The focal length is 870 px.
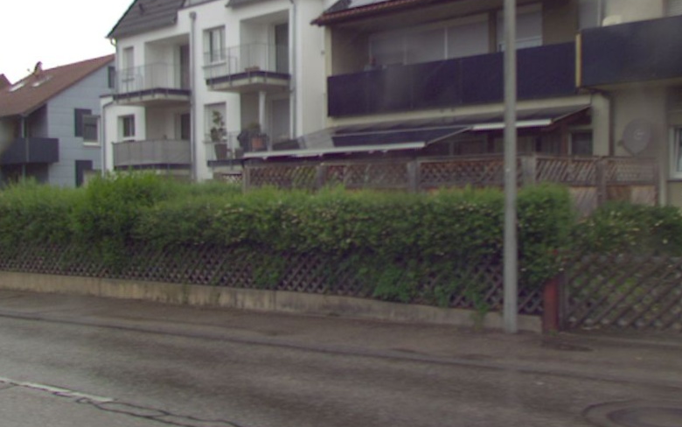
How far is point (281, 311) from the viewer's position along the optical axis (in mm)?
12999

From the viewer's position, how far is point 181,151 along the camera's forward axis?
33656 millimetres

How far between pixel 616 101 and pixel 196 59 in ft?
60.3

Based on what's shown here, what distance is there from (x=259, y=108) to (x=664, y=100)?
47.0 ft

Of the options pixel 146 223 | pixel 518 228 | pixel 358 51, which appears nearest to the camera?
pixel 518 228

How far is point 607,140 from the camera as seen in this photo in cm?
2017

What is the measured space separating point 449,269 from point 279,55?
77.0 feet

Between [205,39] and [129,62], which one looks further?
[129,62]

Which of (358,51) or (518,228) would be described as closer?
(518,228)

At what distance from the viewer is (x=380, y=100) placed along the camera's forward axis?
24840 millimetres

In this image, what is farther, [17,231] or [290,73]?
[290,73]

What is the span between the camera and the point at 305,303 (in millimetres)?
12773

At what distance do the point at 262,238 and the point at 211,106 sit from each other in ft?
68.1

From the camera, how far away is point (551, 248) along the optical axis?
34.0ft

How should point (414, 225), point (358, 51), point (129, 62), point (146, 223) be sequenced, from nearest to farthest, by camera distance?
point (414, 225) < point (146, 223) < point (358, 51) < point (129, 62)

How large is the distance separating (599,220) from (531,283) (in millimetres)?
2382

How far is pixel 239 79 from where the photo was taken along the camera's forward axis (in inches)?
1163

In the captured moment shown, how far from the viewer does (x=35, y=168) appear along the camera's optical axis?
45.3 metres

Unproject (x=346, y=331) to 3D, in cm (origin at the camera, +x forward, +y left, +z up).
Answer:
(1121, -6, -146)

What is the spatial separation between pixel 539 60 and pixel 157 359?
466 inches

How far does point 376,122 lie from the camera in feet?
82.5

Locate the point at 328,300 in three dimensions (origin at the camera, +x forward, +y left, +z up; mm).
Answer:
(12496, 194, -1213)

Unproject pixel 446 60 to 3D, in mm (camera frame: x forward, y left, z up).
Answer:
(23235, -2781, 3942)
